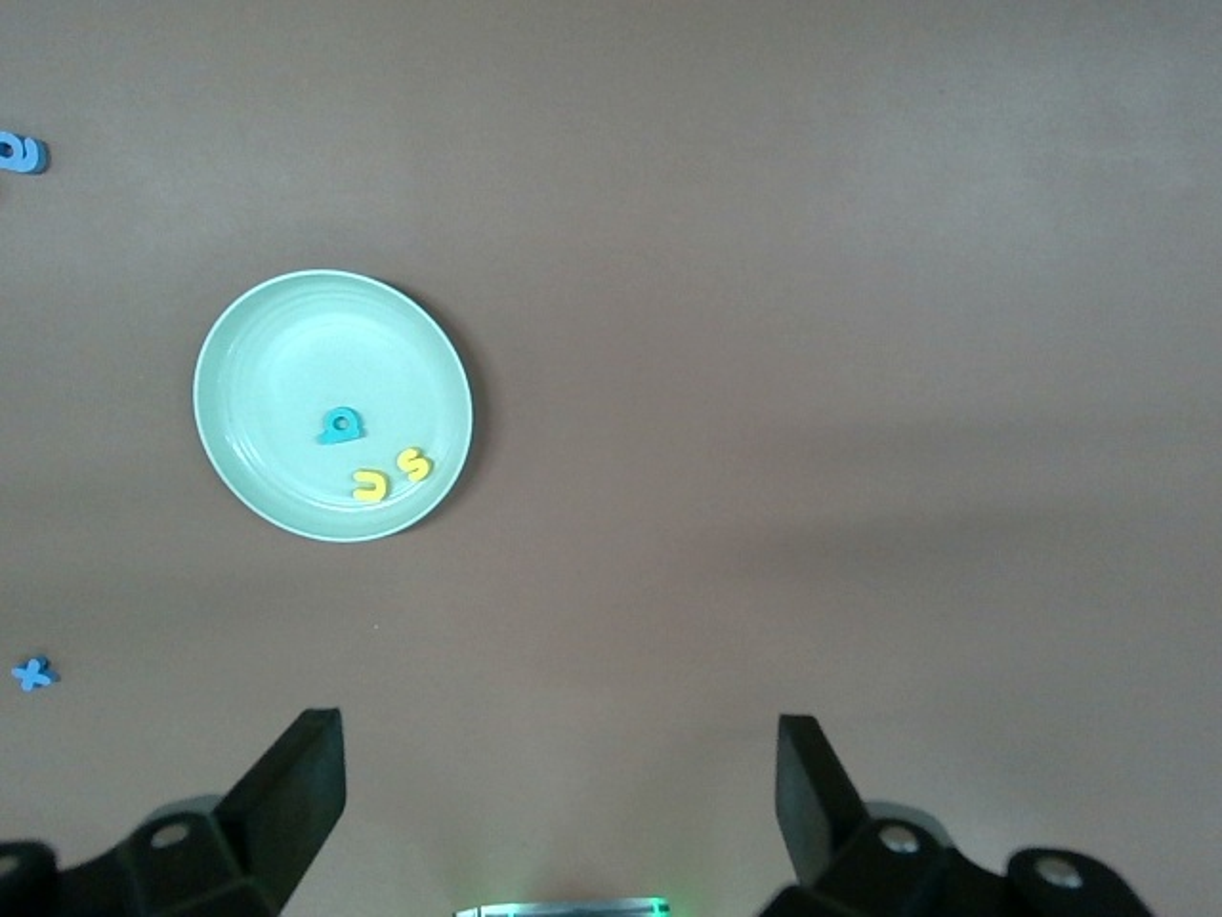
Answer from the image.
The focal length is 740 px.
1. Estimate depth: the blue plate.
544 mm.
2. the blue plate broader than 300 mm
No.
